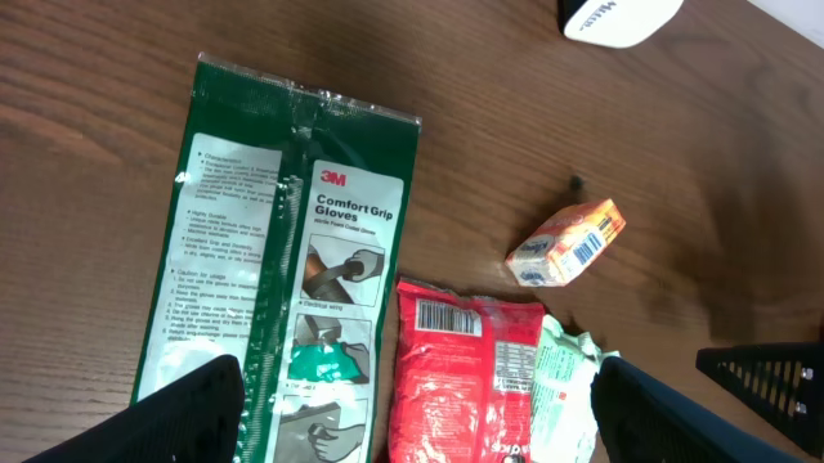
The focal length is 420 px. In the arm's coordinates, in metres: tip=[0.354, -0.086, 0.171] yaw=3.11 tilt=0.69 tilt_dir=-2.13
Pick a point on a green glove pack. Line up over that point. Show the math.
Green glove pack: pixel (296, 165)
Going straight down, the gripper lands at: (303, 321)
Gap right in the picture ≈ -0.008 m
Gap up in the picture ≈ 0.094 m
Picture right, in the arm's axes = (cos(yaw), sin(yaw)) = (cos(3.11), sin(3.11)) = (-1.000, 0.032)
Picture up, in the arm's axes = (-sin(yaw), cos(yaw)) = (-0.032, -1.000)
Move = gap right × picture right + gap up × picture up = -0.008 × (-1.000, 0.032) + 0.094 × (-0.032, -1.000) = (0.005, -0.094) m
New position = tip + move = (0.354, -0.086) + (0.005, -0.094) = (0.359, -0.180) m
Distance to move = √(0.005² + (-0.094)²) = 0.094 m
Lined up already (within 0.02 m)? 0.094 ≥ 0.02, so no
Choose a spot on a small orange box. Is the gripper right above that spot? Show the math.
Small orange box: pixel (564, 245)
Going straight down, the gripper lands at: (303, 321)
Gap right in the picture ≈ 0.161 m
Gap up in the picture ≈ 0.049 m
Picture right, in the arm's axes = (cos(yaw), sin(yaw)) = (cos(3.11), sin(3.11)) = (-1.000, 0.032)
Picture up, in the arm's axes = (-sin(yaw), cos(yaw)) = (-0.032, -1.000)
Move = gap right × picture right + gap up × picture up = 0.161 × (-1.000, 0.032) + 0.049 × (-0.032, -1.000) = (-0.163, -0.044) m
New position = tip + move = (0.354, -0.086) + (-0.163, -0.044) = (0.191, -0.130) m
Distance to move = √((-0.163)² + (-0.044)²) = 0.169 m
Lined up (within 0.02 m)? 0.169 ≥ 0.02, so no
